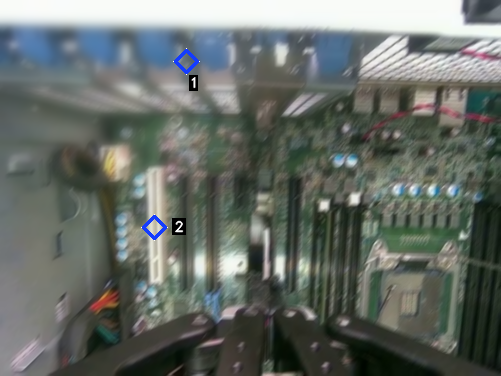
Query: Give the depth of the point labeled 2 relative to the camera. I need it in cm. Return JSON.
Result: {"value_cm": 22.4}
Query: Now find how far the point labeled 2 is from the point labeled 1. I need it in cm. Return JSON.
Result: {"value_cm": 14.0}
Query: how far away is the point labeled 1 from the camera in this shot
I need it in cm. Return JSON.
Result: {"value_cm": 11.5}
